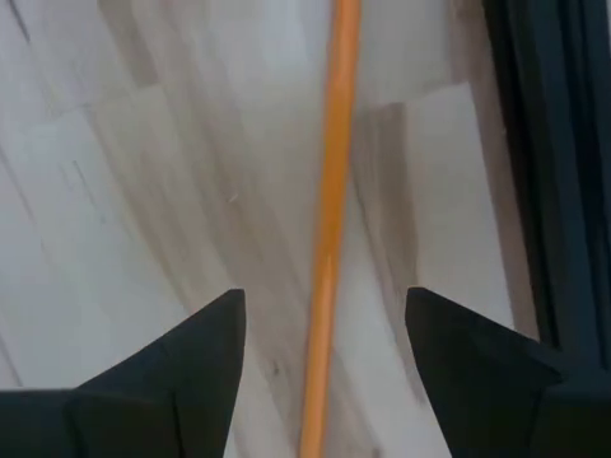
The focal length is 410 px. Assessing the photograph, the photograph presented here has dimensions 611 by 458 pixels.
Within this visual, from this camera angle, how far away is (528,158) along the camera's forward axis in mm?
128

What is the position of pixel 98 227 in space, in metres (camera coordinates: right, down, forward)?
(-0.064, -0.001, 0.125)

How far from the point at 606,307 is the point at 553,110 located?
66 mm

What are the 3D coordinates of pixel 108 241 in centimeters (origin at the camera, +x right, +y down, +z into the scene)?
(-6.1, 0.4, 12.6)

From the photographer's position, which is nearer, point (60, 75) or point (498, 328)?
point (498, 328)

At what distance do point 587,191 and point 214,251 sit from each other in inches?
4.38

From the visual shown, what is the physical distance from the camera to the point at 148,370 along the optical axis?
0.206 feet

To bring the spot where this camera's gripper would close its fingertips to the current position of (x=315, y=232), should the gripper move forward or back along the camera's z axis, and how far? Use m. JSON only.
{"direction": "forward", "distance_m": 0.023}

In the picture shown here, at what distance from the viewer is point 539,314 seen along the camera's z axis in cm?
14.5

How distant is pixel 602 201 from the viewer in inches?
4.79

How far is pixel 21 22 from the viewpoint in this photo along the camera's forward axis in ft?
0.363

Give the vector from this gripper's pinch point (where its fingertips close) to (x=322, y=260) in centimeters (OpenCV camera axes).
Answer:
(0.0, -0.9, 2.3)

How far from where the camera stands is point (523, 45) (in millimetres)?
115

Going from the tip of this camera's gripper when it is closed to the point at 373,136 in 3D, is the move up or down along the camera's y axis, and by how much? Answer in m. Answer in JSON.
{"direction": "up", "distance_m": 0.047}

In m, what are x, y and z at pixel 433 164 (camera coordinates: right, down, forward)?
(0.040, -0.020, 0.131)

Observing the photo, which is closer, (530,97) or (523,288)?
(530,97)

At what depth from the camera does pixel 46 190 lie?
121mm

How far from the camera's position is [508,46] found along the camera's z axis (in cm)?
12.1

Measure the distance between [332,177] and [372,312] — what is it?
0.048 meters

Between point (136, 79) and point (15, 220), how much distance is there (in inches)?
2.24

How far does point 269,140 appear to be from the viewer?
0.409 ft

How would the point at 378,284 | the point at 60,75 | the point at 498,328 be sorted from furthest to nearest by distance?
the point at 378,284 → the point at 60,75 → the point at 498,328

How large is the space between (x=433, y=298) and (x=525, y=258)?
0.061m

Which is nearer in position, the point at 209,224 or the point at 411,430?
the point at 209,224

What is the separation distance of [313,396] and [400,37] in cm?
11.8

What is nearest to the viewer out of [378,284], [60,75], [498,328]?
[498,328]

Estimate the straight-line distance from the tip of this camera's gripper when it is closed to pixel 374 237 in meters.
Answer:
0.034
